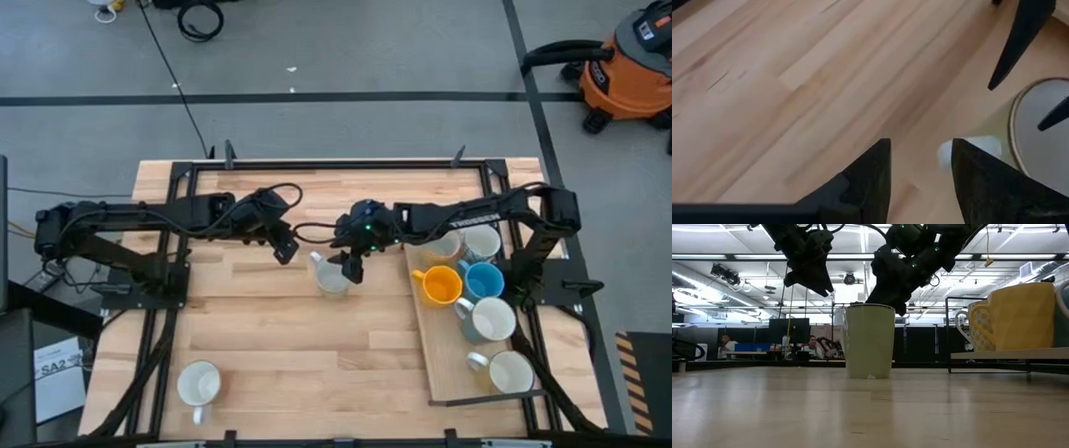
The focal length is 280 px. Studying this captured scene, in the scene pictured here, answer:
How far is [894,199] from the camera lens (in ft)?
0.893

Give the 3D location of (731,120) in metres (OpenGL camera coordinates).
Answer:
(-0.132, -0.008, -0.284)

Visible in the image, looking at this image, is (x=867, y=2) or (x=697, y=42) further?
(x=867, y=2)

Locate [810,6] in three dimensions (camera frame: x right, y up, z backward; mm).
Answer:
(-69, 122, -330)

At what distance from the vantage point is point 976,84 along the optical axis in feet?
1.040

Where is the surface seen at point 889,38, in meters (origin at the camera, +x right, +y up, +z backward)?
(0.022, 0.086, -0.326)

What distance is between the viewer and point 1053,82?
0.187 m

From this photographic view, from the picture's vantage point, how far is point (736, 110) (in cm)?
28.7

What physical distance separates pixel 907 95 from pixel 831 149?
0.099 m

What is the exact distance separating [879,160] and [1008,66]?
5.25 inches

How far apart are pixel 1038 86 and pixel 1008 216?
157mm

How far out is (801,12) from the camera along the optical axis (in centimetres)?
32.7

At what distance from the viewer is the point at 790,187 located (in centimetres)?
26.9

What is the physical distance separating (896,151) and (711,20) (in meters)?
0.241

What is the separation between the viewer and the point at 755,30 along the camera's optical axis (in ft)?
1.033

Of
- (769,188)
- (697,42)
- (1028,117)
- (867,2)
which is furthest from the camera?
(867,2)

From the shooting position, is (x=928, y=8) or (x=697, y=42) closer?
(x=697, y=42)

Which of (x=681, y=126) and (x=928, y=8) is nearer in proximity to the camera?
(x=681, y=126)

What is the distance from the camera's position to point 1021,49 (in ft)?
0.549

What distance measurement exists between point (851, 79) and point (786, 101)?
2.74 inches

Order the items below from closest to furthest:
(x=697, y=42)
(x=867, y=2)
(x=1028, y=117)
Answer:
(x=1028, y=117), (x=697, y=42), (x=867, y=2)

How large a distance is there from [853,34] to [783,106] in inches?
4.39

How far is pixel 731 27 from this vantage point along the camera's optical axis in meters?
0.314
